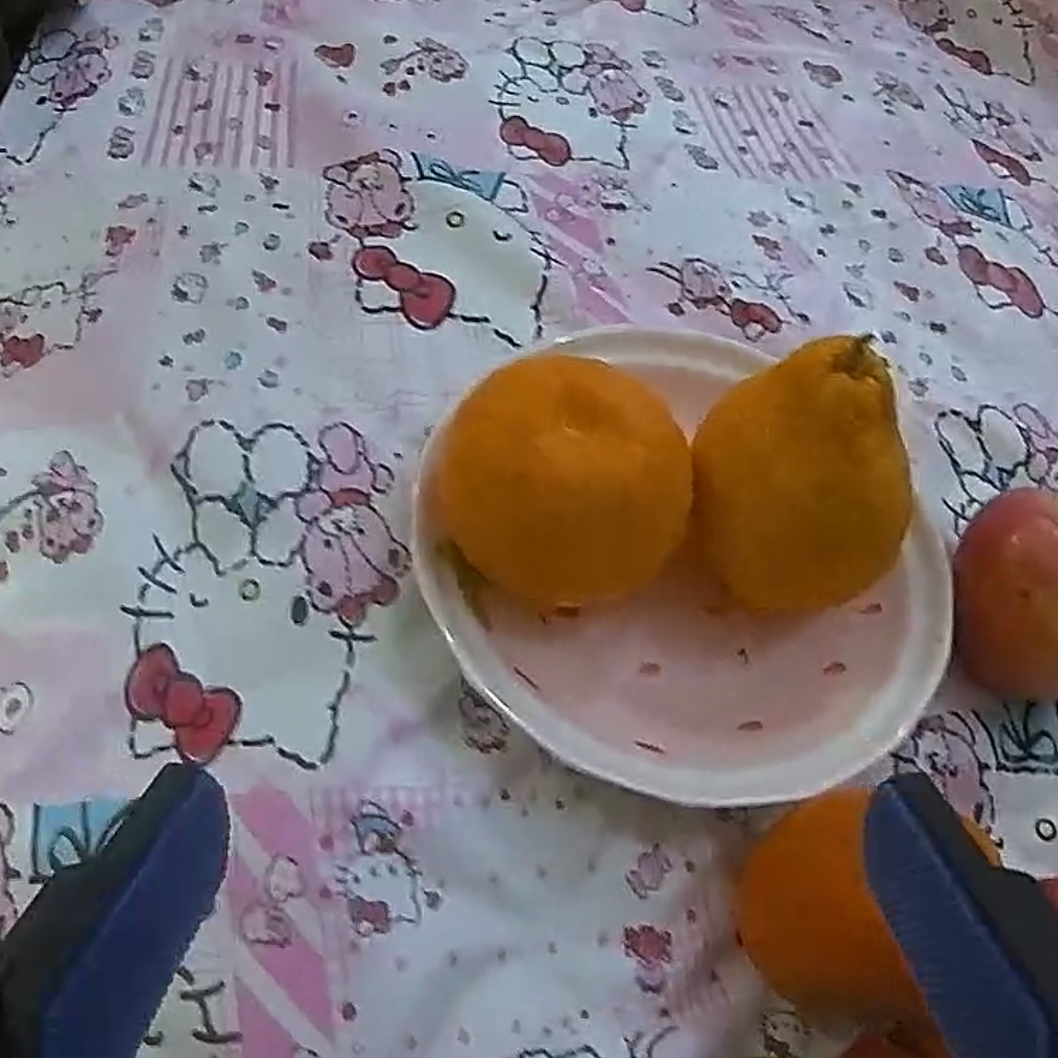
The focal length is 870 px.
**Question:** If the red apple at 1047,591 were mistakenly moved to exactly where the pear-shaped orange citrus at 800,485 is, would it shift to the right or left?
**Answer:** left

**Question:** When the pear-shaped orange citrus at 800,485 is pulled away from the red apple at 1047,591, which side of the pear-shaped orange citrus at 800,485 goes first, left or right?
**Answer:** left

